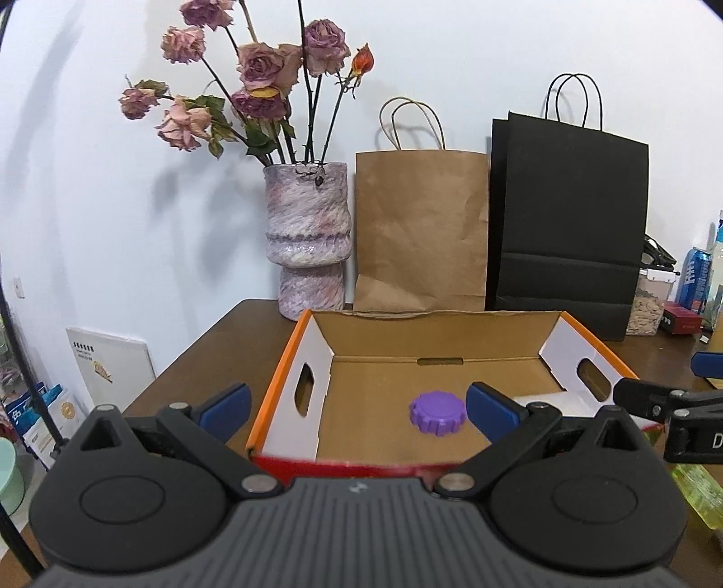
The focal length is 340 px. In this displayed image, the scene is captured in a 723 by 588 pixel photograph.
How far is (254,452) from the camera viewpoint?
187mm

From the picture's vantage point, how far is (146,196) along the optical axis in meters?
0.608

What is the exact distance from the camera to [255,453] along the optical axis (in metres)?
0.186

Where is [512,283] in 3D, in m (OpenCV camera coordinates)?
(0.220, -0.026, 0.450)

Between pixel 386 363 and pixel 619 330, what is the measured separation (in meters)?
0.400

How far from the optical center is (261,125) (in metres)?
0.411

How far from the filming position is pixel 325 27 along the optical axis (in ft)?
0.969

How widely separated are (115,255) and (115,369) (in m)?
0.368

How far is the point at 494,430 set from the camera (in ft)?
0.363

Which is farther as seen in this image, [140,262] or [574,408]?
[140,262]

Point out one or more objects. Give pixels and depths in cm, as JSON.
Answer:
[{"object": "purple ridged lid", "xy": [437, 413], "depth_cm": 29.8}, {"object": "black paper bag", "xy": [570, 222], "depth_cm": 40.6}, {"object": "brown paper bag", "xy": [420, 231], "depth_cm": 48.8}]

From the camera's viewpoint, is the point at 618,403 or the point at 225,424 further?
the point at 618,403

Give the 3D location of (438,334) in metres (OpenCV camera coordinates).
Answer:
(0.096, 0.039, 0.401)

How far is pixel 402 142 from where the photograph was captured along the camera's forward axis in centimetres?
50.7

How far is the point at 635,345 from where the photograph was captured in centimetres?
42.2

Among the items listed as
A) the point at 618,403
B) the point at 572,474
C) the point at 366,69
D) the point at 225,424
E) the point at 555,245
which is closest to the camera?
the point at 572,474

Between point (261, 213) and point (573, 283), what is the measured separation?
542 millimetres

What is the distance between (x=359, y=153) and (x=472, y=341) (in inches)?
13.06
